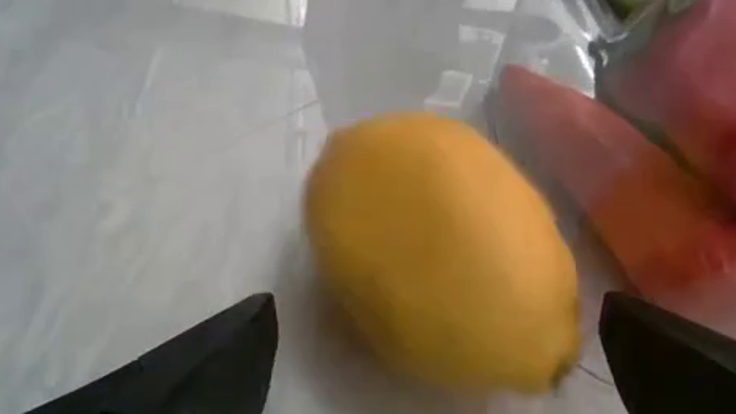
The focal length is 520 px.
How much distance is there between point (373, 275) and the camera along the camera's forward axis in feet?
0.373

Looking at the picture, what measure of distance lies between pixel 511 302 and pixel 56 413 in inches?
3.07

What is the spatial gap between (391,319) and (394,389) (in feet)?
0.091

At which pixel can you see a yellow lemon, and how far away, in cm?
[441,251], 10.8 cm

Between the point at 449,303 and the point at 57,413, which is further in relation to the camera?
the point at 449,303

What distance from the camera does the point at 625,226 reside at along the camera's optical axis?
160 millimetres

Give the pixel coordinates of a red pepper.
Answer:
(735, 84)

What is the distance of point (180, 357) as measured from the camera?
0.077 metres

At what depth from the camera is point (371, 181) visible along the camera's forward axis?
11.8 cm

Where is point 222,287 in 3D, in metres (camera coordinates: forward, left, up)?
(0.140, 0.039, -0.022)

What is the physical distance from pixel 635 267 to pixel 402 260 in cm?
8.9

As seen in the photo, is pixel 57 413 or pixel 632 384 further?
pixel 632 384

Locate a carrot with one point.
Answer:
[622, 180]

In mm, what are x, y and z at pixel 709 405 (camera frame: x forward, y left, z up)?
(72, -50, -29)

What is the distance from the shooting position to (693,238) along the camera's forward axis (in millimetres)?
143

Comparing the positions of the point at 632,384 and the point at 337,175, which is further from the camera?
the point at 337,175

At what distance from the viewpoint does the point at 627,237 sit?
6.25 inches

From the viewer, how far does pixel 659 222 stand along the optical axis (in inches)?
5.94

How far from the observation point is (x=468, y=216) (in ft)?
0.354
